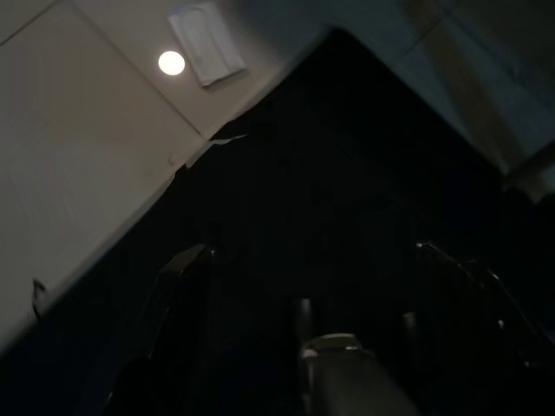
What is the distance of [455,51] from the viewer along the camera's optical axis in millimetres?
759

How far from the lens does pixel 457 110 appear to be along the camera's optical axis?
72.5cm

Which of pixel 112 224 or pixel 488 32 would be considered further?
pixel 488 32

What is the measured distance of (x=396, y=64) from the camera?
0.725 meters

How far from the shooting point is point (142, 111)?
2.099ft

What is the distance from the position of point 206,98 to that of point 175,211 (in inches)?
9.12

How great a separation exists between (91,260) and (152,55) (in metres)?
0.393

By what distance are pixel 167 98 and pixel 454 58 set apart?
0.605 meters

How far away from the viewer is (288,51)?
2.297 ft

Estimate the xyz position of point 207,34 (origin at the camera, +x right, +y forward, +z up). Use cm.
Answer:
(-14.2, 68.9, 34.0)

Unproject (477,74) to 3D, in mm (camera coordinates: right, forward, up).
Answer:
(424, 755, 287)

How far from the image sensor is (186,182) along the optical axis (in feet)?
1.947

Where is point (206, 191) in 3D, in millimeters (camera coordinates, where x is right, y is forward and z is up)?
(-122, 590, 27)

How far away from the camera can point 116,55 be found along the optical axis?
2.150ft

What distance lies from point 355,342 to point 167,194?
0.398 meters

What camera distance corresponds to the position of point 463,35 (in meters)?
0.772

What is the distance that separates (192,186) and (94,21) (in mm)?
388

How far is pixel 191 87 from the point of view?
66.4cm

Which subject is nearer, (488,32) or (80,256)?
(80,256)
